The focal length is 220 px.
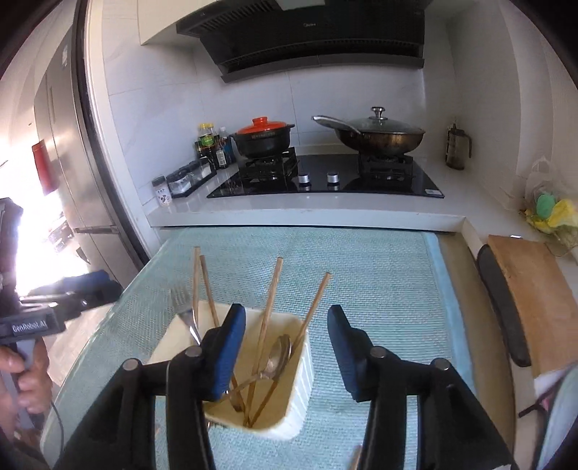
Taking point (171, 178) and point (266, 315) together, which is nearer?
point (266, 315)

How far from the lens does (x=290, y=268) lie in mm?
465

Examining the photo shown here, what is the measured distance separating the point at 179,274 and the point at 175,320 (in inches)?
11.65

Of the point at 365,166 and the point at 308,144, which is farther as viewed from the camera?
the point at 308,144

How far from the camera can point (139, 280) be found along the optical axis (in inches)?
20.12

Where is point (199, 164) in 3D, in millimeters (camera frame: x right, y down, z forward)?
(-371, -372, 863)

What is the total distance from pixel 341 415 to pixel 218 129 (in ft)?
4.016

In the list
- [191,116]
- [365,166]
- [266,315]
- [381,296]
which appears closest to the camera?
[266,315]

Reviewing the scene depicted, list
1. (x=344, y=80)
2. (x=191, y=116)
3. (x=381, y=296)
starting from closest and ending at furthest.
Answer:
(x=381, y=296)
(x=344, y=80)
(x=191, y=116)

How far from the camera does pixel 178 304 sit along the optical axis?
426mm

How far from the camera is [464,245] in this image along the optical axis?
42.1 centimetres

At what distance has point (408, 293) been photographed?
14.07 inches

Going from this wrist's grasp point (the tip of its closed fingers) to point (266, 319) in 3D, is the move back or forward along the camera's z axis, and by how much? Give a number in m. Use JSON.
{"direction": "forward", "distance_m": 0.100}

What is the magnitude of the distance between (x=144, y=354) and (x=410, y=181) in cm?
81.7

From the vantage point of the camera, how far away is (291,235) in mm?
553

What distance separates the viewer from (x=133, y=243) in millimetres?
742

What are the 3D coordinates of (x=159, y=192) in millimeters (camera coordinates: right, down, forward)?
(-468, -215, 711)

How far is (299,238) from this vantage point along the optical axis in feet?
1.758

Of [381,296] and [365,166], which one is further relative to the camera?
[365,166]

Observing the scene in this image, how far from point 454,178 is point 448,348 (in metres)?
0.659

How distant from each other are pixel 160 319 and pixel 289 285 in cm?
28.3

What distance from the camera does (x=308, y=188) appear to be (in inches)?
24.56

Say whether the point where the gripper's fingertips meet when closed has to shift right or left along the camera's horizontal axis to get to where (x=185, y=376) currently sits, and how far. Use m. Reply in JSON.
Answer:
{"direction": "left", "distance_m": 0.035}

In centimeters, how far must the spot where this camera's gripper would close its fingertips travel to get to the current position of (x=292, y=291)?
28.9

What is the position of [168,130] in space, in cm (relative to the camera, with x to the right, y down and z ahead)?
(-50.2, -51.5, 76.1)

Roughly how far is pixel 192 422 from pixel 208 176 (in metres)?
1.004

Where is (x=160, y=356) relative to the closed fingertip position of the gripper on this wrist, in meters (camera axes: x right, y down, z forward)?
(-0.145, 0.086, 0.077)
